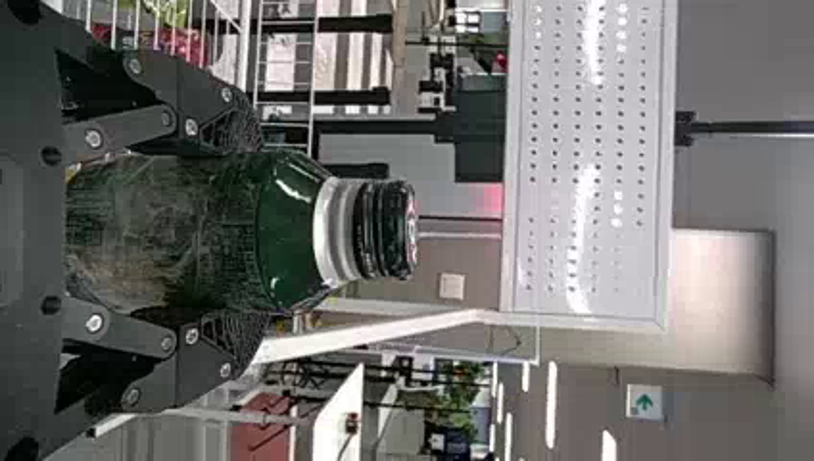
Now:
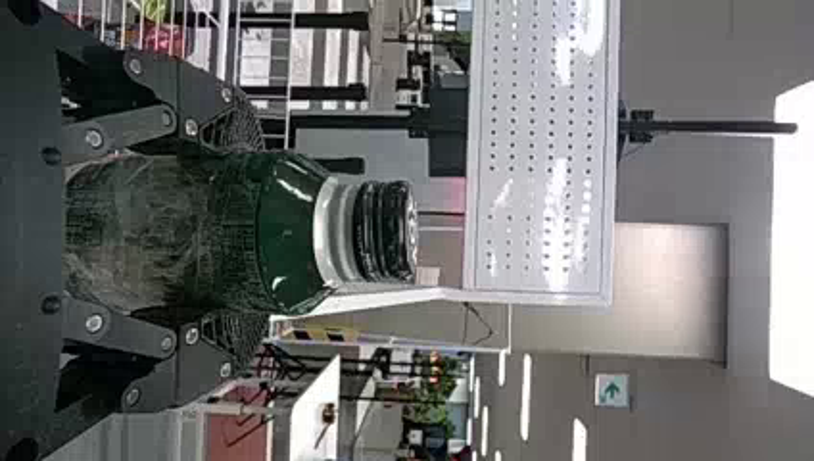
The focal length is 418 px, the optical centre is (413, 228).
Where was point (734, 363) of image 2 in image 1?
[782, 378]
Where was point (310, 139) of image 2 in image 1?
[333, 144]
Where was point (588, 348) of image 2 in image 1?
[620, 361]
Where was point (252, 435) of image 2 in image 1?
[275, 439]
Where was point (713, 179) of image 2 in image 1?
[756, 183]
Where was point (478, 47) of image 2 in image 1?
[518, 48]
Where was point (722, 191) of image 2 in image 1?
[767, 195]
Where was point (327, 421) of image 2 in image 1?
[350, 431]
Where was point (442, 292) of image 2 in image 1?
[478, 315]
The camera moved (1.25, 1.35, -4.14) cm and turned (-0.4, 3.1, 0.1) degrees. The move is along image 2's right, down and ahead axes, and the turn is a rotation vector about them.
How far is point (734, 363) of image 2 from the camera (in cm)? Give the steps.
In image 1: (782, 378)
Lens distortion: small
Without the rotation = (782, 378) rotated by (0.4, -3.1, -0.1) degrees = (743, 368)
Parallax in x = 743 - 734 = 9 px, too small to triangulate
Depth by eye ≈ 200.5 cm
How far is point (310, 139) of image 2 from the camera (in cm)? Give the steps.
In image 1: (333, 144)
Lens distortion: small
Without the rotation = (333, 144) rotated by (0.4, -3.1, -0.1) degrees = (309, 140)
Parallax in x = 309 - 310 = -1 px, too small to triangulate
Depth by eye ≈ 232.8 cm
